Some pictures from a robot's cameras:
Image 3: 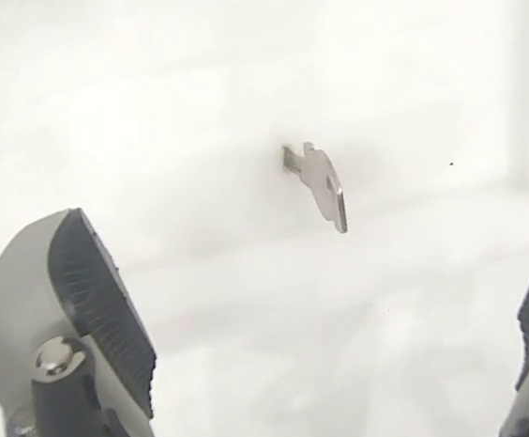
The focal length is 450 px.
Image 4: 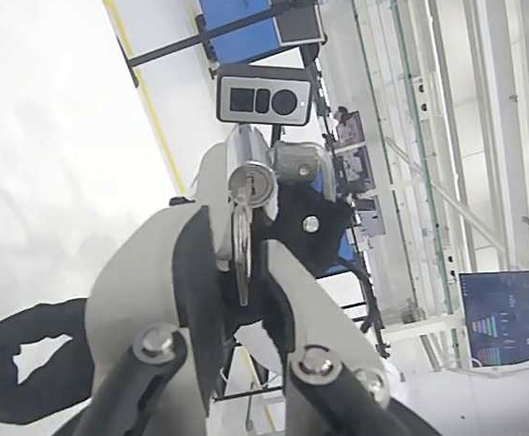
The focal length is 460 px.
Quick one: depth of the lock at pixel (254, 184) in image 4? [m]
0.148 m
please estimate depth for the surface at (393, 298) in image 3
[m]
0.229 m
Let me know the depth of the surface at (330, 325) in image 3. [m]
0.231 m
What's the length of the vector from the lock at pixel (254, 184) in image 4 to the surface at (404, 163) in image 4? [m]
6.111 m
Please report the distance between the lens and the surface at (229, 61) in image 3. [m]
0.157 m
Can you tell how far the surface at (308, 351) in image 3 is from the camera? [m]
0.235 m
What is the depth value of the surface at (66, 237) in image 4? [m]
0.407 m
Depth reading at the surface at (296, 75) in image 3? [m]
0.162 m
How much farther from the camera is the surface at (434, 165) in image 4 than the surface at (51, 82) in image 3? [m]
5.713 m
